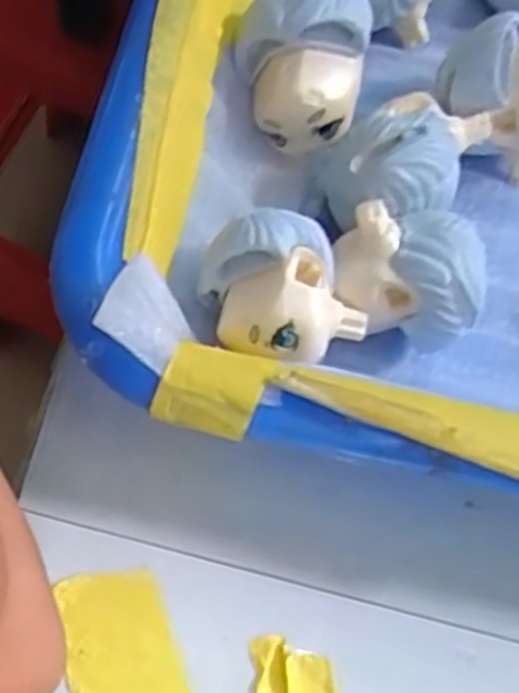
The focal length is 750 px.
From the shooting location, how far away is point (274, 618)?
133 millimetres

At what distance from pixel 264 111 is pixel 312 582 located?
0.290ft

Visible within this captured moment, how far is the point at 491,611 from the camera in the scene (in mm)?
140

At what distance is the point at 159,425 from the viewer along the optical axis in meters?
0.121

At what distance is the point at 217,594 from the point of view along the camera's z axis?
13.3cm

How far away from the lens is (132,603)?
0.127 metres

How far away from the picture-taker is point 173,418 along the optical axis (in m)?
0.120

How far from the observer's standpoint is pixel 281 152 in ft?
0.557

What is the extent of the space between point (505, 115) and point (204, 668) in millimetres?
119

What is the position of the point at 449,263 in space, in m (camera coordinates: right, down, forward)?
(0.030, -0.011, 0.141)

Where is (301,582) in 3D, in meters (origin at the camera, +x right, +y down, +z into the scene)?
(0.008, 0.044, 0.137)

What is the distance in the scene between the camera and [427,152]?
15.3 centimetres

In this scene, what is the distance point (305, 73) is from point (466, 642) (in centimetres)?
10.7

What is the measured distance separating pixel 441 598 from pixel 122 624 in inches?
2.32

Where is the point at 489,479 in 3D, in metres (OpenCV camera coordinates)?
(0.035, 0.022, 0.124)

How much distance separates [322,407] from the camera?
0.394ft
